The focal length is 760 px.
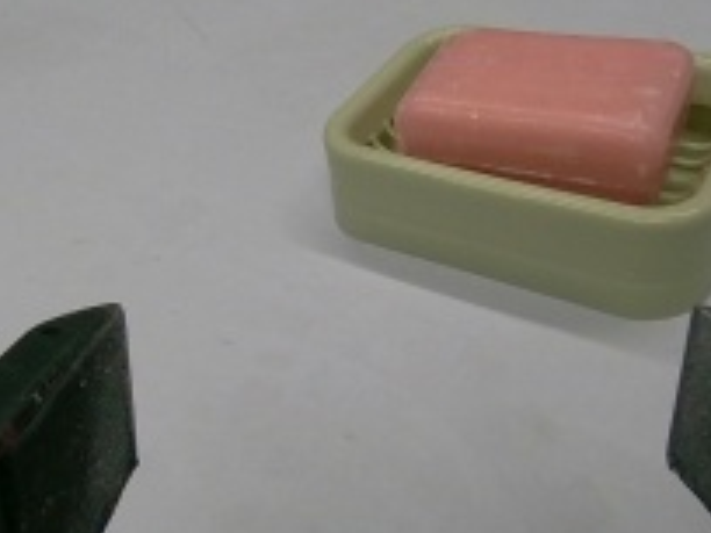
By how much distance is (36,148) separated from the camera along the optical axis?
0.335 meters

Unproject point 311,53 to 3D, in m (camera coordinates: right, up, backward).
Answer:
(-0.020, 0.096, -0.353)

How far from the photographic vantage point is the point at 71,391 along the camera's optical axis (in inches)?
3.11

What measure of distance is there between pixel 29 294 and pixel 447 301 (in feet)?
0.476

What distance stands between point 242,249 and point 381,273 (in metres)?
0.052

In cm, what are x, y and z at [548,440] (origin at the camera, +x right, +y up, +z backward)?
(4.8, -4.3, -18.5)

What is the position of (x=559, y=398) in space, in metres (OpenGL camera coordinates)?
(0.052, -0.034, -0.194)

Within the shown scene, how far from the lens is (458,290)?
0.228 meters

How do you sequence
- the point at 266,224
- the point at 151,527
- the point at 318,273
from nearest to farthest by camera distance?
the point at 151,527 < the point at 318,273 < the point at 266,224

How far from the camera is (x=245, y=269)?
25.1cm

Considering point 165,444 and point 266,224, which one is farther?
point 266,224

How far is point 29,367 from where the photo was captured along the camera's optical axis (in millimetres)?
79

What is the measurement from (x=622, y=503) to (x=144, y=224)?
0.190 m

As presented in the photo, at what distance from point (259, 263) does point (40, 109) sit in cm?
17.5

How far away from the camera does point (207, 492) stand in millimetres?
189

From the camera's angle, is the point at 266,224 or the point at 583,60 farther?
the point at 266,224

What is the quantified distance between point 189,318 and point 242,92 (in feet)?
0.450

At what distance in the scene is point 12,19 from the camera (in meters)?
0.449

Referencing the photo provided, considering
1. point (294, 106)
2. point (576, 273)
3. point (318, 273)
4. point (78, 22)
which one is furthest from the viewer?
point (78, 22)

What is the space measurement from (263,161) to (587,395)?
0.518 feet

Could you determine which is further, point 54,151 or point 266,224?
point 54,151

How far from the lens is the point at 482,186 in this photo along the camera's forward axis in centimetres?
21.1

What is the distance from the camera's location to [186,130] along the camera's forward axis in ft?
1.059
